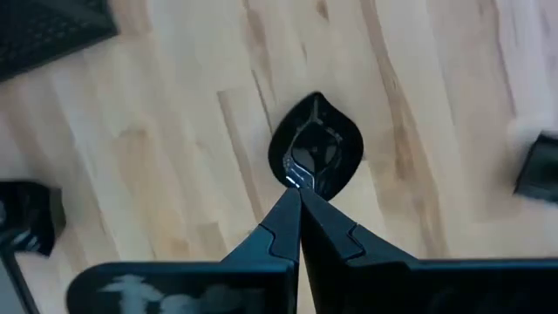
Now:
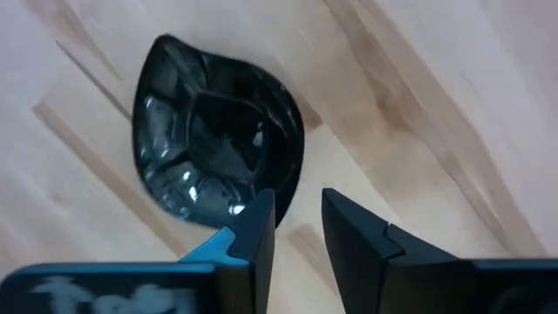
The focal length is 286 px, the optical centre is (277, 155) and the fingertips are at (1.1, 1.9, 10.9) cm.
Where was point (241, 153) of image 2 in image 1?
[314, 159]
